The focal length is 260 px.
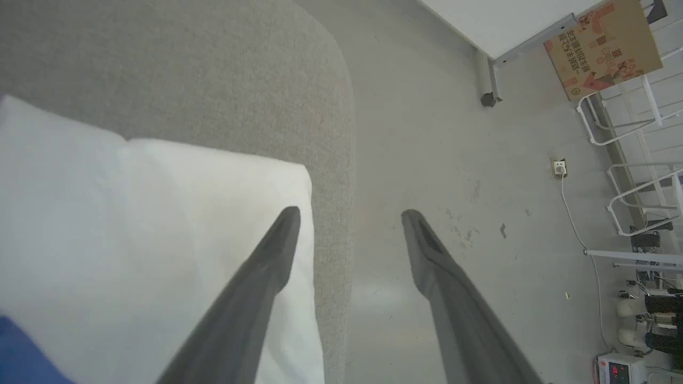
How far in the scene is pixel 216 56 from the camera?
19.0 centimetres

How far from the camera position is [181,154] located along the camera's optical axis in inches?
6.48

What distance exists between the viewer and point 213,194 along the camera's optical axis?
169mm

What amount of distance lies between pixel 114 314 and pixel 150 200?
0.201 ft

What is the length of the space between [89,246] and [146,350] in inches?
2.41

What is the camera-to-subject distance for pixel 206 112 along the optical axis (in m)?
0.176

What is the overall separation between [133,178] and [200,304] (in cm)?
8.2

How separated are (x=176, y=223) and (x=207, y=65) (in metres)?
0.112

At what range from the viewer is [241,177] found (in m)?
0.181

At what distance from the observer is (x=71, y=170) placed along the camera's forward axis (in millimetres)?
129

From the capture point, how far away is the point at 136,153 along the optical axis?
152 millimetres

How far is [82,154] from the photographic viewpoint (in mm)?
132

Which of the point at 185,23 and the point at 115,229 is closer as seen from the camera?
the point at 115,229

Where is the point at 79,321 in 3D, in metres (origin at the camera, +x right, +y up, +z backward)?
(-0.127, -0.064, -0.120)

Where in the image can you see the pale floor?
(427, 134)

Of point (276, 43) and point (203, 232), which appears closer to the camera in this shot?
point (203, 232)

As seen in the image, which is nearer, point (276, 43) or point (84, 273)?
point (84, 273)

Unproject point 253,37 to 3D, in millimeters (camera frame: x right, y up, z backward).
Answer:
(-73, 128, -217)
